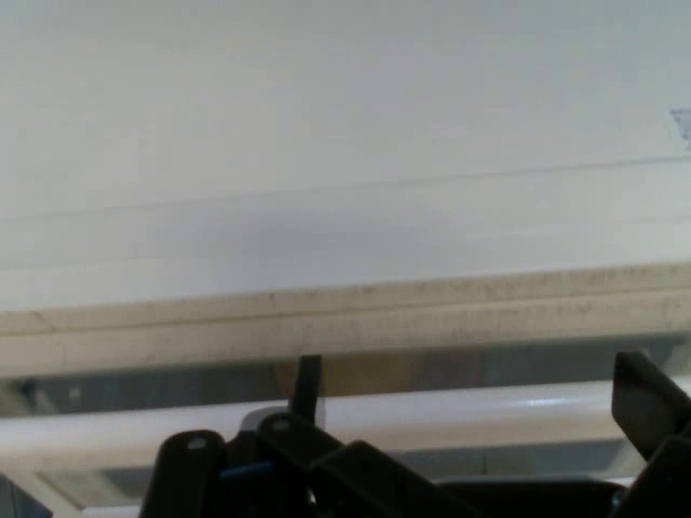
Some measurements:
How far away does the point at [266, 144] sit from the point where this was shot?
[a] 21.1 cm [b] 33.0 cm
-> [b]
How far away does the white bar at [454, 416] sit from the point where this was shot?
[a] 24.3 cm [b] 45.7 cm
-> [a]
How far away does the point at [194, 72] sit from the point where this was shot?
[a] 175.5 cm [b] 379.0 cm [c] 37.7 cm [d] 81.3 cm
-> [c]
